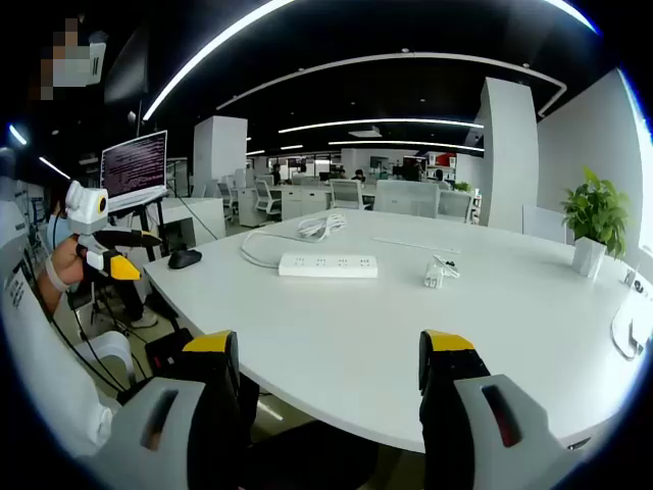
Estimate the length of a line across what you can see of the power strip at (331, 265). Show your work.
Real span ~ 20.3 cm
Edges: (279, 265), (377, 266)
Span in the image = sqrt((377 - 279)**2 + (266 - 265)**2) = 98 px
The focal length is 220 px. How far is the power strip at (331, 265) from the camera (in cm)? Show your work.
Distance = focal length * real span / span in the image = 220 * 20.3 / 98 = 45.6 cm
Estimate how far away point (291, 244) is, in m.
0.650
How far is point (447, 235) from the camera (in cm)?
77.7
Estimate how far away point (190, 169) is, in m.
4.668
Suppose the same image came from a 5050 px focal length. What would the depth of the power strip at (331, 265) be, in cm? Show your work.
Distance = focal length * real span / span in the image = 5050 * 20.3 / 98 = 1046.1 cm
